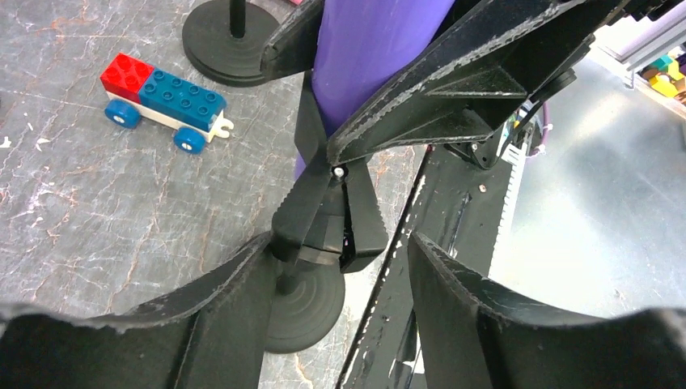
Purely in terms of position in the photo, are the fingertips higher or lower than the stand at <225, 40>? Lower.
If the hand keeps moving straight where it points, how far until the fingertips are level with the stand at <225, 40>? Approx. 0.294 meters.
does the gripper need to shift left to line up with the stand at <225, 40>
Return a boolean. True
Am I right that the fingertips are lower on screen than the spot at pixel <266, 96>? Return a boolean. True.
